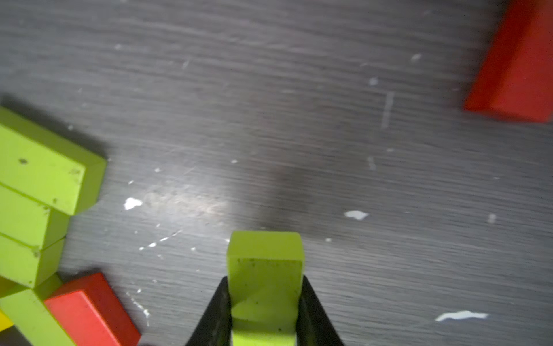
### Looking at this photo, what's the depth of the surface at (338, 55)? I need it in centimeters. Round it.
9cm

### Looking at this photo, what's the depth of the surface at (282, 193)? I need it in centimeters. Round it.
11cm

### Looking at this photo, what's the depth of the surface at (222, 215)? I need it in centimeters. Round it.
11cm

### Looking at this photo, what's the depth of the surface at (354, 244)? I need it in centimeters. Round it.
12cm

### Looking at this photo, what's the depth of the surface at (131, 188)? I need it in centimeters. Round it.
11cm

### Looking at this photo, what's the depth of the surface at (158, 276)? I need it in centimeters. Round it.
13cm

